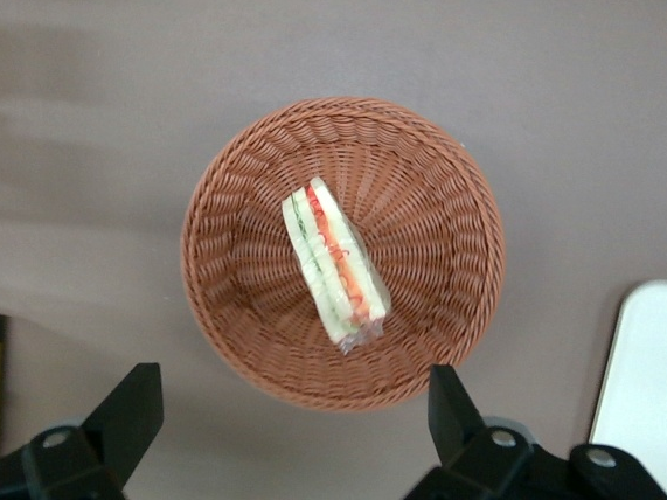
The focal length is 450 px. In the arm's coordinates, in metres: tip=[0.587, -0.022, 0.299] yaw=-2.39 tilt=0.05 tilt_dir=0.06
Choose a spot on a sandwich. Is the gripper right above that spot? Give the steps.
Sandwich: at (335, 268)
Where the gripper would land: (326, 256)
Error right in the picture ≈ 0.007 m
Error up in the picture ≈ -0.008 m
Picture right, in the arm's axes = (cos(yaw), sin(yaw)) = (cos(-2.39), sin(-2.39)) = (-0.731, -0.683)
Picture up, in the arm's axes = (-sin(yaw), cos(yaw)) = (0.683, -0.731)
Move = error right × picture right + error up × picture up = 0.007 × (-0.731, -0.683) + (-0.008) × (0.683, -0.731) = (-0.011, 0.001) m
Target = tip + move = (0.587, -0.022) + (-0.011, 0.001) = (0.576, -0.021) m
Distance to move = √((-0.011)² + 0.001²) = 0.011 m
Lined up (within 0.02 m)? 0.011 < 0.02, so yes
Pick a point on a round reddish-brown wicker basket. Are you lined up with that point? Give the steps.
Round reddish-brown wicker basket: at (446, 183)
Where the gripper would land: (326, 256)
Error right in the picture ≈ 0.109 m
Error up in the picture ≈ 0.055 m
Picture right, in the arm's axes = (cos(yaw), sin(yaw)) = (cos(-2.39), sin(-2.39)) = (-0.731, -0.683)
Picture up, in the arm's axes = (-sin(yaw), cos(yaw)) = (0.683, -0.731)
Move = error right × picture right + error up × picture up = 0.109 × (-0.731, -0.683) + 0.055 × (0.683, -0.731) = (-0.042, -0.115) m
Target = tip + move = (0.587, -0.022) + (-0.042, -0.115) = (0.545, -0.137) m
Distance to move = √((-0.042)² + (-0.115)²) = 0.122 m
Lined up (within 0.02 m)? 0.122 ≥ 0.02, so no
